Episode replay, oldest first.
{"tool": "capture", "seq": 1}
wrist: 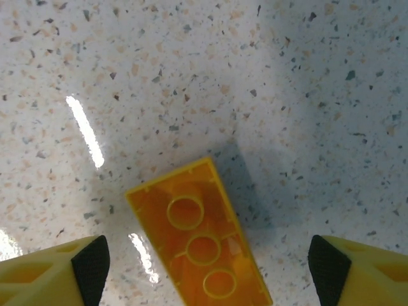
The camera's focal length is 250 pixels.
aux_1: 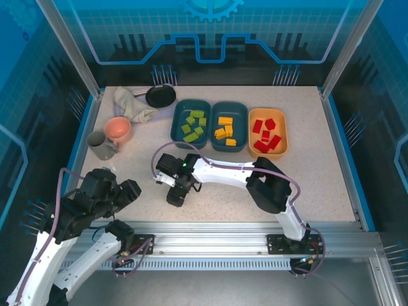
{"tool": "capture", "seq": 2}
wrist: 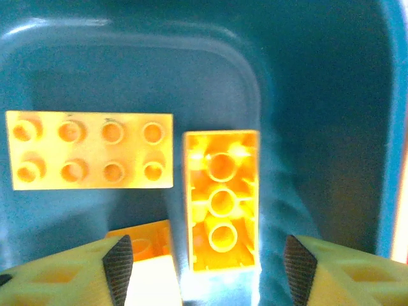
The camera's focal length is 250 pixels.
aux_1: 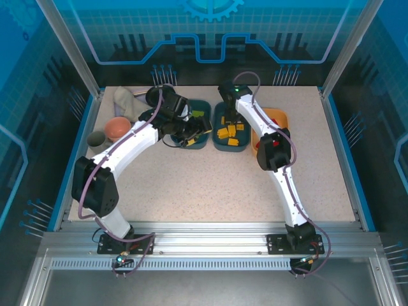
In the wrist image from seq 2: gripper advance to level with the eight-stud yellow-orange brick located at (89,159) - 2.3cm
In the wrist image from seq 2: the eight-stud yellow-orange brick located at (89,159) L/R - Left
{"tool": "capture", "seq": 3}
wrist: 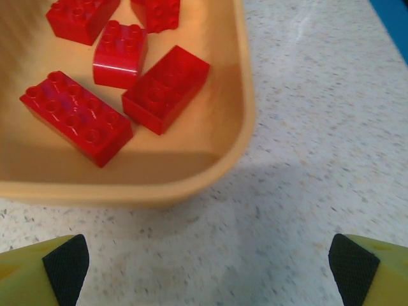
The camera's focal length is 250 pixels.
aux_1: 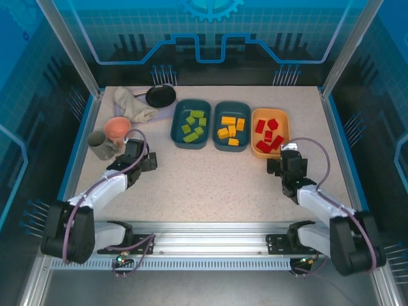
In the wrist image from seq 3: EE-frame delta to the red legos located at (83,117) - 7.7cm to the left, 2.5cm up, 8.0cm forward
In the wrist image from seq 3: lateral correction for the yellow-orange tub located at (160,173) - Left
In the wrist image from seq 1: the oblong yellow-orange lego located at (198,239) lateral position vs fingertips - 0.4cm to the left
